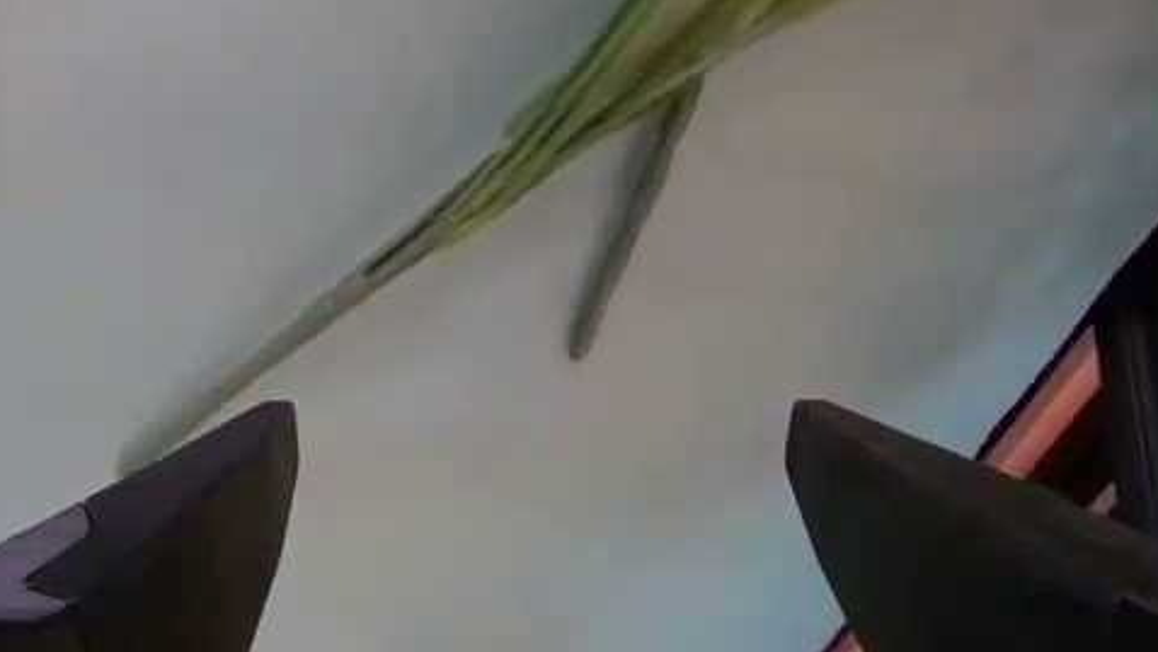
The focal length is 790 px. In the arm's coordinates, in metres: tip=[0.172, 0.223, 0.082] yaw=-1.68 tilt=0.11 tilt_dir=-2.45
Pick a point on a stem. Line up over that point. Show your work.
Stem: at (677, 110)
Going straight down, the gripper lands at: (506, 231)
Error right in the image ≈ 0.037 m
Error up in the image ≈ 0.030 m
Image right, in the arm's axes = (cos(yaw), sin(yaw)) = (cos(-1.68), sin(-1.68)) = (-0.109, -0.994)
Image up, in the arm's axes = (-sin(yaw), cos(yaw)) = (0.994, -0.109)
Move = error right * image right + error up * image up = 0.037 * (-0.109, -0.994) + 0.030 * (0.994, -0.109) = (0.026, -0.040) m
Target = tip + move = (0.172, 0.223) + (0.026, -0.040) = (0.198, 0.183) m
Length of the move = sqrt(0.026^2 + (-0.040)^2) = 0.048 m
Lined up already (within 0.02 m)? 0.048 >= 0.02, so no
